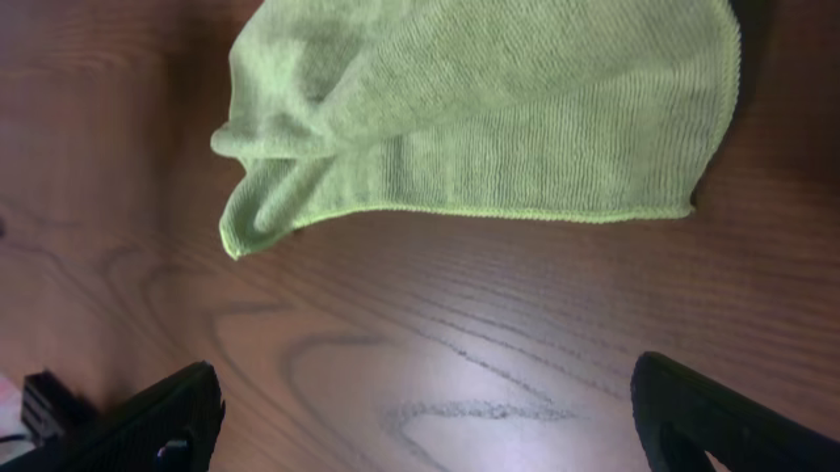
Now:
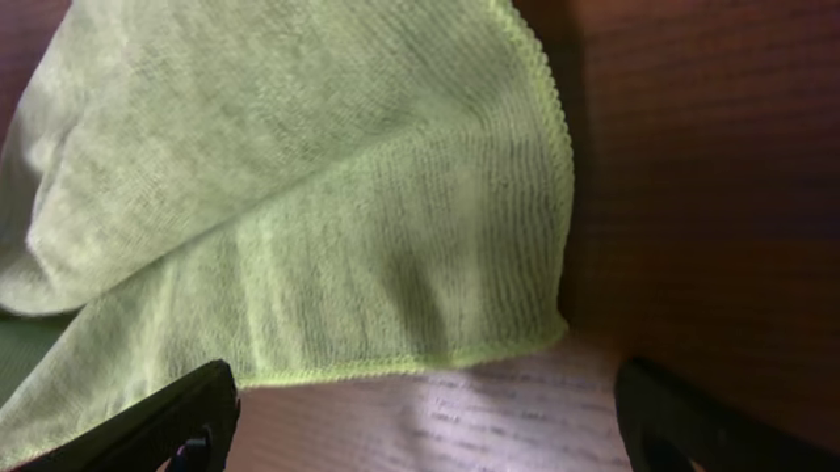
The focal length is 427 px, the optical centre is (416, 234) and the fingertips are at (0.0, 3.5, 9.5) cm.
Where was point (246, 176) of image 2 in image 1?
[502, 93]
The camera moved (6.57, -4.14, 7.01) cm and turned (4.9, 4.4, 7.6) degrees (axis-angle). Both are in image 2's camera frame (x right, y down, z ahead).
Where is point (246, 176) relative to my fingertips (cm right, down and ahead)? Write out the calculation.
Same point in image 1: (502, 93)
Lens distortion: small
With the camera's turn undone = (502, 93) rotated by (-4.9, -4.4, -7.6) degrees = (450, 126)
Parallax in x = 450 - 246 = 204 px
Pixels from centre = 450 - 416 = 34 px
Depth = (focal length · move right - pixels from centre · move ahead) / parallax = (427 · 6.57 - 34 · 7.01) / 204 = (2805.39 - 238.34) / 204 = 2567.05 / 204 = 12.6 cm
Right of the camera = (x - centre x) · depth / focal length = (246 - 416) · 12.6 / 427 = -5.0 cm
Down from the camera = (y - centre y) · depth / focal length = (176 - 234) · 12.6 / 427 = -1.7 cm
From the fingertips = (right, down, depth) - fingertips = (-5.0, -1.7, 12.6) - (0.0, 3.5, 9.5) = (-5.0, -5.2, 3.1) cm
Is that point where the fingertips would close? no
